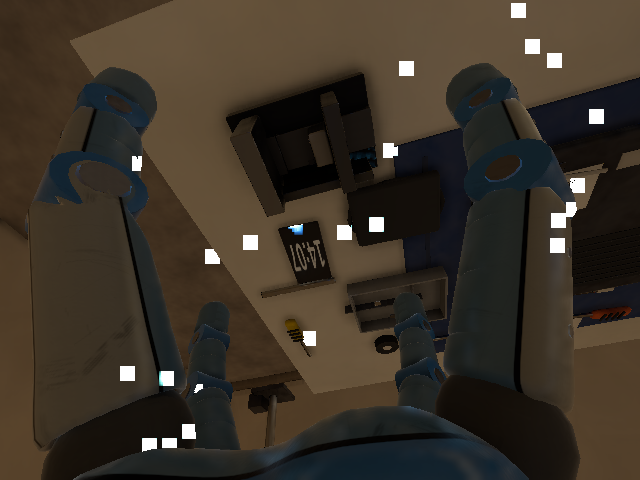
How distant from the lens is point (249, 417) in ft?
7.329

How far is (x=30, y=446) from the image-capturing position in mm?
1239

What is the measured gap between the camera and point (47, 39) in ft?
3.012

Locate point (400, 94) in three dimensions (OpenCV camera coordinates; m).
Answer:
(0.117, -0.212, 0.399)

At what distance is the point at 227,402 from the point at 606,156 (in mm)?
636

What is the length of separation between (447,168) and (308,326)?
1.697 ft

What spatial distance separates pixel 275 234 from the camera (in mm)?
547

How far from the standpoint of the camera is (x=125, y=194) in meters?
0.060

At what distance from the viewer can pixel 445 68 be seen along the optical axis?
15.03 inches

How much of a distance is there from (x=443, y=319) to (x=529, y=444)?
80.2cm

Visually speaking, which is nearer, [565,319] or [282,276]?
[565,319]

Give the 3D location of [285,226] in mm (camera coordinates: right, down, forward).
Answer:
(-67, -26, 536)

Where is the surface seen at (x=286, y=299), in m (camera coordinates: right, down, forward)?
(-0.082, 0.146, 0.673)

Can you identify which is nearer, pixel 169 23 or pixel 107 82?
pixel 107 82

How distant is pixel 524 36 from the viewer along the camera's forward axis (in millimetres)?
363

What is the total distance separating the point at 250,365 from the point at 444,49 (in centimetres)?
247.5

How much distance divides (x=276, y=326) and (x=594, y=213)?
730mm

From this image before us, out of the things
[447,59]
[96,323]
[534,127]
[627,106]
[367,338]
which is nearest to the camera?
[96,323]

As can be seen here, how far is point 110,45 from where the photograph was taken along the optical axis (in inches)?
13.71

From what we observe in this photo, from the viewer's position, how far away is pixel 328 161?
38.7 cm

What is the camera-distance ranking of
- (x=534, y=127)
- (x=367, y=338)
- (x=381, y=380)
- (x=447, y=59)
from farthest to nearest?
(x=381, y=380) > (x=367, y=338) > (x=447, y=59) > (x=534, y=127)

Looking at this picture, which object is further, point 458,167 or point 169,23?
point 458,167

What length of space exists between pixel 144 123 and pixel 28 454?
196.4 cm
